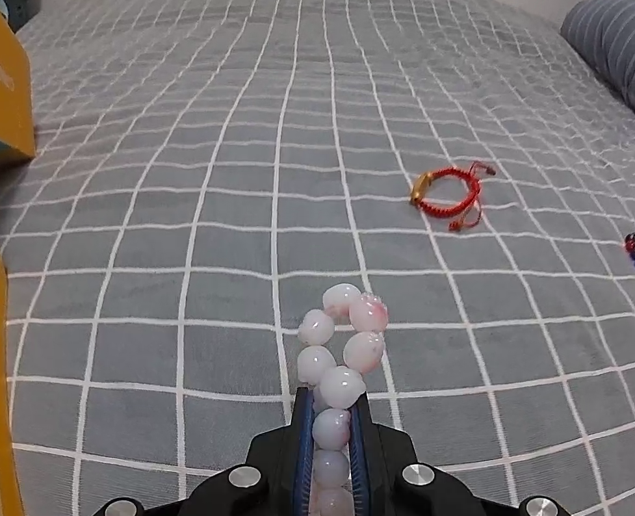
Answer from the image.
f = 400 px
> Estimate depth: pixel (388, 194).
11.1 inches
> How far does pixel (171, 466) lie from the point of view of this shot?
5.7 inches
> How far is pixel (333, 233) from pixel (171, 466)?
6.3 inches
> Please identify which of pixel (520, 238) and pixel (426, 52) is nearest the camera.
Pixel (520, 238)
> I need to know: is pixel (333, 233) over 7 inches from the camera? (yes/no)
Yes
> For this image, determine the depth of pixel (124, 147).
12.5 inches
